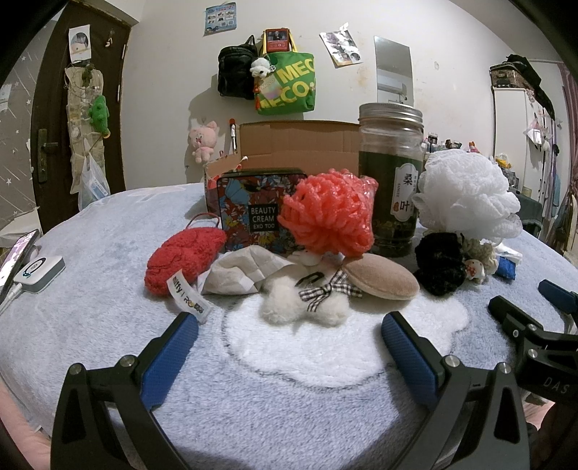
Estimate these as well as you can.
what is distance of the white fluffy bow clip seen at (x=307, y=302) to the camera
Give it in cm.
It's 11.6 cm away.

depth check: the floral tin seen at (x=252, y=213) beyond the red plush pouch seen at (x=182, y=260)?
yes

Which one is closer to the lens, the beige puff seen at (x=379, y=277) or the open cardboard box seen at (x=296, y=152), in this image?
The closer one is the beige puff.

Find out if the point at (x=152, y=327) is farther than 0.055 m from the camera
yes

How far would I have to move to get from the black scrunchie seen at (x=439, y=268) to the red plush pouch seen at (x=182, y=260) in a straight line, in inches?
approx 6.6 in

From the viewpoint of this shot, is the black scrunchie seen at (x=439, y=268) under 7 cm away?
no

